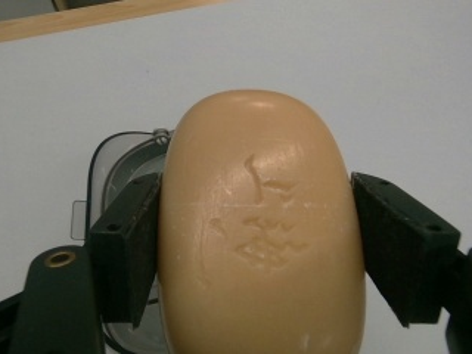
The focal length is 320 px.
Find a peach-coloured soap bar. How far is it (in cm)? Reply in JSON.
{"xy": [260, 263], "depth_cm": 7.4}
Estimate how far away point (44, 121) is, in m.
0.263
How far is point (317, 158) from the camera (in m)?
0.087
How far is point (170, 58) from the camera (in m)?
0.310
